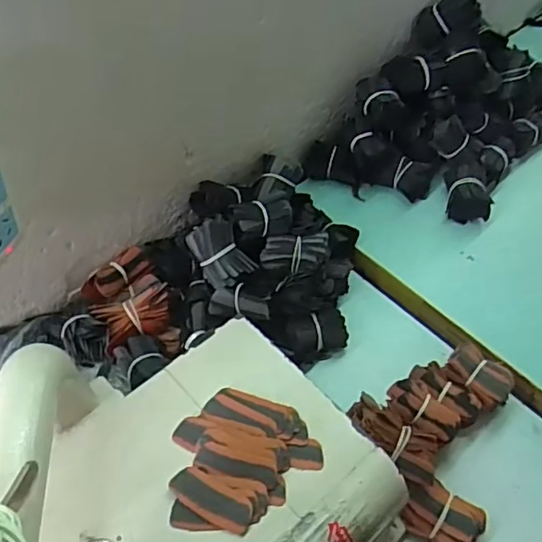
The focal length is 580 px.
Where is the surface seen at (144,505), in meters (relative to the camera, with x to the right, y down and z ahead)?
(-0.097, 0.180, 0.441)

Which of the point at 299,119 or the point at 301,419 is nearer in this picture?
the point at 301,419

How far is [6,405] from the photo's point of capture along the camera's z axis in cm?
37.1

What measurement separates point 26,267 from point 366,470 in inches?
15.22

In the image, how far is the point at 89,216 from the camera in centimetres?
60.8

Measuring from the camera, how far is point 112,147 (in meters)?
0.580

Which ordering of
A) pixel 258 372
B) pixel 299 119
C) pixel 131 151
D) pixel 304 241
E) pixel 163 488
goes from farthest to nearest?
pixel 299 119 > pixel 304 241 > pixel 131 151 > pixel 258 372 > pixel 163 488

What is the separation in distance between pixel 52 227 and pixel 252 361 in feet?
0.802

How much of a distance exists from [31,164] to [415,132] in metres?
0.526

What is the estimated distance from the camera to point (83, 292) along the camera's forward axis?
2.124 ft

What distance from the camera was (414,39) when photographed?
80.2cm

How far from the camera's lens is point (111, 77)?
0.534 metres

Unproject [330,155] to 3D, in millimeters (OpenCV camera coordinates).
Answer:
(84, -163, 812)

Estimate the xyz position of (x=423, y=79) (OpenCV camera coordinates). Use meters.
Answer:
(0.209, -0.262, 0.789)

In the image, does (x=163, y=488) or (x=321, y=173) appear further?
(x=321, y=173)

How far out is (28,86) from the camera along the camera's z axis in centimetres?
47.5

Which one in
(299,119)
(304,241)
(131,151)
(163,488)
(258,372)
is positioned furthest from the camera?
(299,119)

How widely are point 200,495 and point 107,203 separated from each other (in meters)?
0.323

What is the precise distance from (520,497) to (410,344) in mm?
200

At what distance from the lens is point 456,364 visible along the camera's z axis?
0.634 meters

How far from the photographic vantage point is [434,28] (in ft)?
2.613

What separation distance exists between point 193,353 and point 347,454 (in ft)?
0.530
